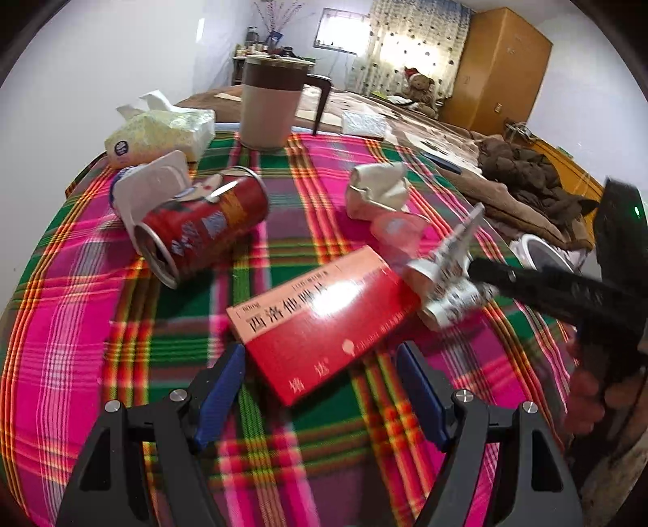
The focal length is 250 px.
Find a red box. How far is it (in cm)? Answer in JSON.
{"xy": [307, 328], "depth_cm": 12.5}
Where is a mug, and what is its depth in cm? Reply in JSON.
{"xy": [273, 81], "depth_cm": 22.3}
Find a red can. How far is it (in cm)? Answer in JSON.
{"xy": [187, 231], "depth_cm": 12.0}
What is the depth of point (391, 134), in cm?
76.1
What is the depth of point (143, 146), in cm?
20.6
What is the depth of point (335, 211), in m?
0.23
